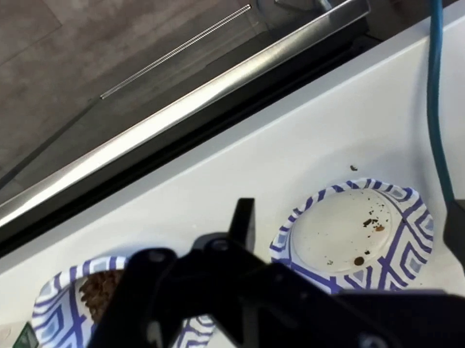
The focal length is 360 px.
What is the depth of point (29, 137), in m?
1.146
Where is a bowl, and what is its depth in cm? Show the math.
Position in the image: (354, 238)
Edge pixels: (273, 239), (433, 231)
Size in the image = √((433 - 273)² + (239 - 231)²) = 160 px
Physical size ≈ 13.9 cm
Distance from the camera = focal length × physical size / size in the image = 360 × 13.9 / 160 = 31.3 cm
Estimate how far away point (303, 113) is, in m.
0.284
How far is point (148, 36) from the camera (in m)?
1.047
